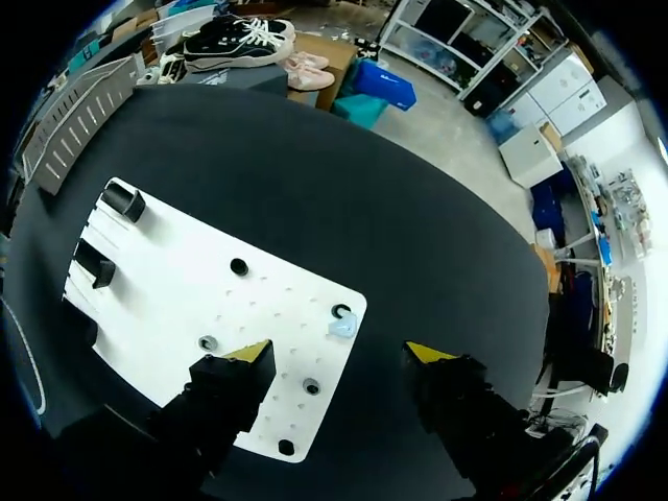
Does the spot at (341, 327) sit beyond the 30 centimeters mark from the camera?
No.
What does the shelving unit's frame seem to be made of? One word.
Metal
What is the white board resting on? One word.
Table
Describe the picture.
A wide-angle view shows a gripper with yellow-tipped fingers over a dark table holding a white board with small black pieces and a light blue object, with shoes, bins and shelves in the background.
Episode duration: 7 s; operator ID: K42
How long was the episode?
The episode lasted 7 s.
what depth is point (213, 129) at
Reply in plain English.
17.7 centimeters from the camera.
